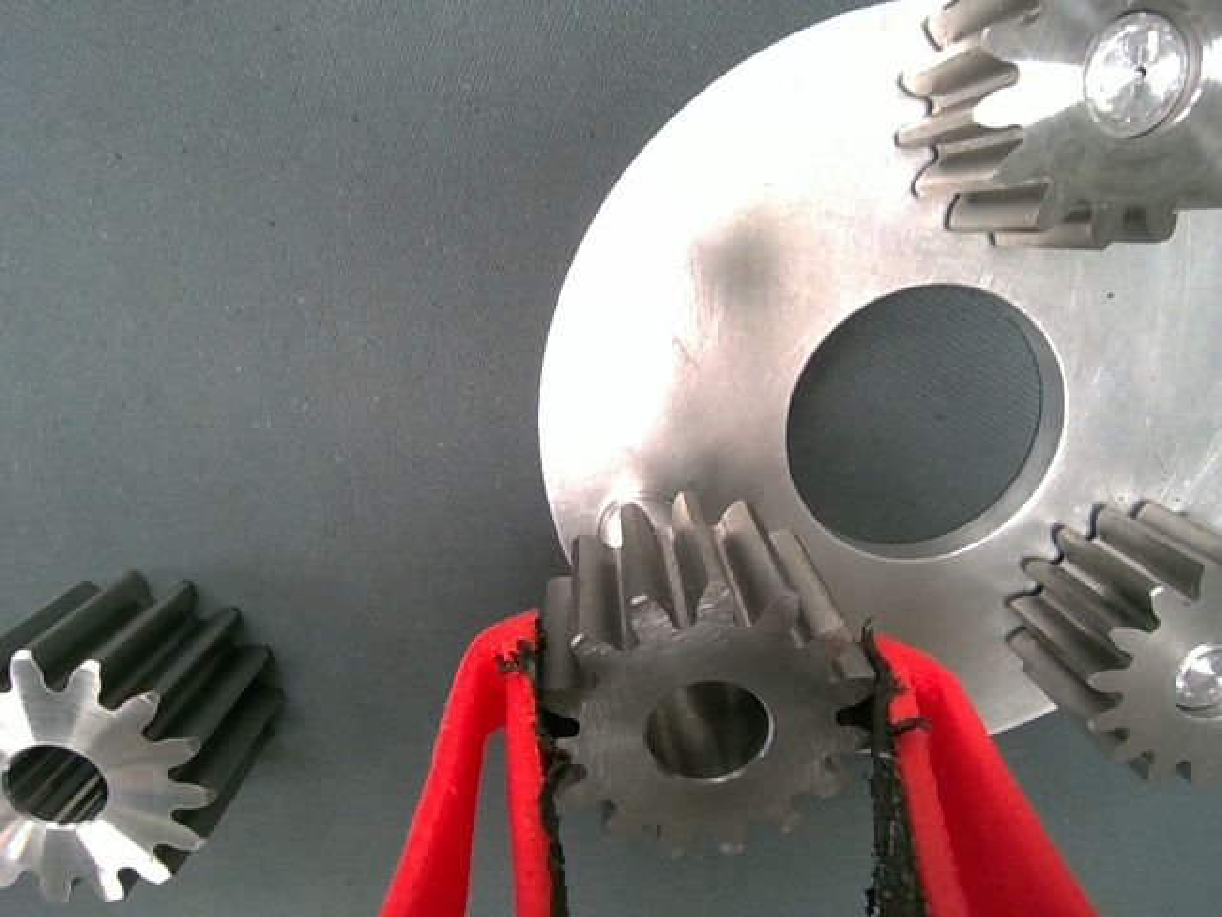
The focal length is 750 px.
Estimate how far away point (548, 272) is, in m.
0.131
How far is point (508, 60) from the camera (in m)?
0.122
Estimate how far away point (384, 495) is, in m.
0.143
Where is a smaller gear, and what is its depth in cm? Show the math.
Position in the image: (1117, 639)
Edges: (1116, 511), (1116, 759)
Apparent size = 759 - 511 = 248 px
Real size ~ 4.4 cm
Distance from the camera = focal length * real size / apparent size = 750 * 4.4 / 248 = 13.3 cm
